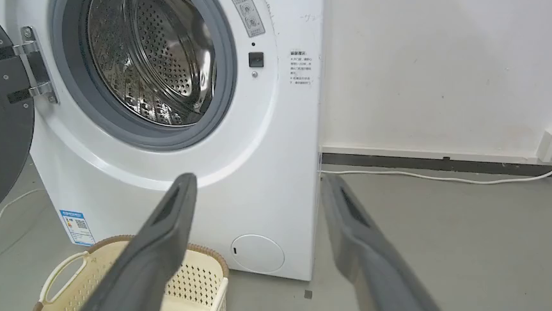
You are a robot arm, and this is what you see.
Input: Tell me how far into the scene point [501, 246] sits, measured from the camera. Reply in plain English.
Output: Somewhere near 0.770m.
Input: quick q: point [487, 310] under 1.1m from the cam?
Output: yes
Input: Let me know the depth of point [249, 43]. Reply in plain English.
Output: Looks like 0.461m.
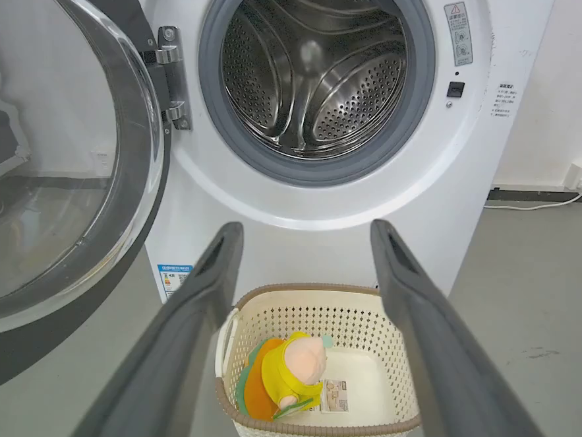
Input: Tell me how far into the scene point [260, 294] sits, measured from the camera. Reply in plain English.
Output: Somewhere near 0.557m.
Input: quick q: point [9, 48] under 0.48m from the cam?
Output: yes
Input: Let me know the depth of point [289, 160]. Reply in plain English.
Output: Looks like 0.544m.
